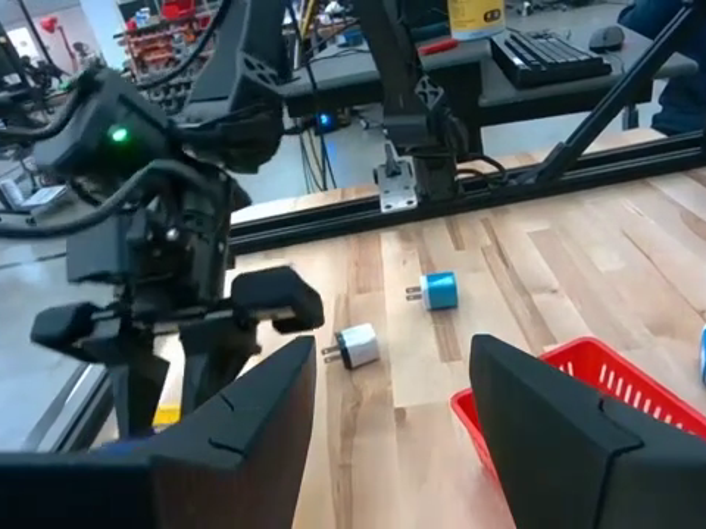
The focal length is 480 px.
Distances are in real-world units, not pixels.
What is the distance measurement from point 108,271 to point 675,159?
665mm

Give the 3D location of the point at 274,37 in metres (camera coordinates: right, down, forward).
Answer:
(-0.063, -0.183, 0.383)

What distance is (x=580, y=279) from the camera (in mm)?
469

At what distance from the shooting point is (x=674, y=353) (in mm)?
367

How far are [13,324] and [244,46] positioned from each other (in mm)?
2796

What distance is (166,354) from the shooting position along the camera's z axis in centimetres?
51.7

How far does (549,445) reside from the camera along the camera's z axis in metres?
0.07

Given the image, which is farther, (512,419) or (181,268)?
(181,268)

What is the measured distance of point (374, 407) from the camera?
38.6cm

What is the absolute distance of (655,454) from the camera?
0.06 meters

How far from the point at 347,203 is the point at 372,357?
32.5 cm

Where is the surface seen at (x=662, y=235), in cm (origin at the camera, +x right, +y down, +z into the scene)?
(32.8, -3.0, 50.1)

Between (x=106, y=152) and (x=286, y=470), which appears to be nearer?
(x=286, y=470)

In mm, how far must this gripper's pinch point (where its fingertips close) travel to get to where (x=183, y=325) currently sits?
203

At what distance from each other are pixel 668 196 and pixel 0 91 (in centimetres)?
425.4

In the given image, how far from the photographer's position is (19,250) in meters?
3.40

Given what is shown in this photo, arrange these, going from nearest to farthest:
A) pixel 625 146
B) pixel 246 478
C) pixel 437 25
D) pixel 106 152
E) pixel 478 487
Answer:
pixel 246 478 → pixel 106 152 → pixel 478 487 → pixel 625 146 → pixel 437 25

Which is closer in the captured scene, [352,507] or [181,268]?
[181,268]

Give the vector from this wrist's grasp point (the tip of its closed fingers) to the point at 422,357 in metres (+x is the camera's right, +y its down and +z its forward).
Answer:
(0.052, 0.063, 0.314)

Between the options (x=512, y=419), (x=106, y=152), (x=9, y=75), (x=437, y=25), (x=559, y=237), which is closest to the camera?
(x=512, y=419)

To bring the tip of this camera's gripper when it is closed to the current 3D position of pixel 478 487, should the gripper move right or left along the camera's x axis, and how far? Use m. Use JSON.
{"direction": "right", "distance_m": 0.072}

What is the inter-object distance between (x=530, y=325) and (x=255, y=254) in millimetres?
388

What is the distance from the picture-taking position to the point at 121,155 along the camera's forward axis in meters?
0.28

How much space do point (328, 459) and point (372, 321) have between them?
16.4 cm

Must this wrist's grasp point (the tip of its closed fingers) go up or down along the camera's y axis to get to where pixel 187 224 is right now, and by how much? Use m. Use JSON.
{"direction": "up", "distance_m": 0.045}

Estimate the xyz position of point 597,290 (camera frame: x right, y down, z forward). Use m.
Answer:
(0.233, 0.025, 0.450)

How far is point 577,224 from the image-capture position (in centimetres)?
55.7
